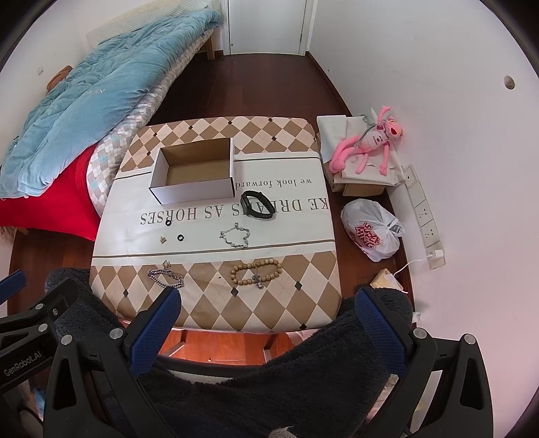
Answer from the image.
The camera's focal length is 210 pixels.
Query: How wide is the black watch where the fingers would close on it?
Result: 72mm
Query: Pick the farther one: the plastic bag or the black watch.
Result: The plastic bag
